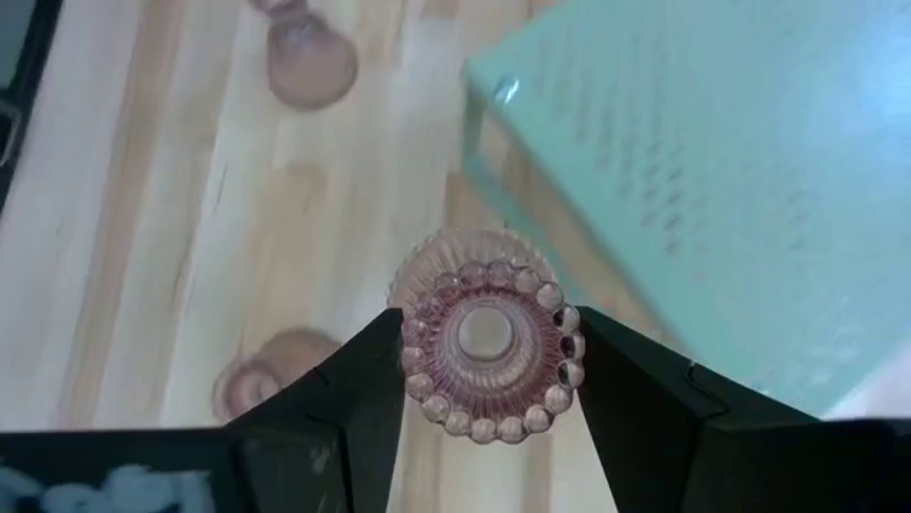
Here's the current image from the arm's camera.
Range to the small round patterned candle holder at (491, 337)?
9.7 centimetres
